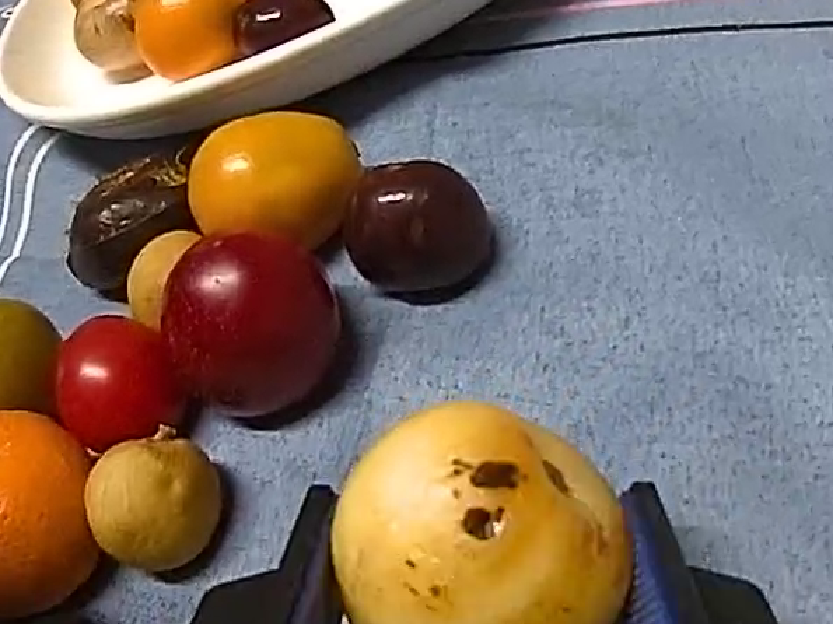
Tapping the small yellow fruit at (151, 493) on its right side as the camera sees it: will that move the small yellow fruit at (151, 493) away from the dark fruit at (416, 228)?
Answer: yes
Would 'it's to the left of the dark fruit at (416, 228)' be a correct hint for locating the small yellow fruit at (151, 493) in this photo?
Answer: yes
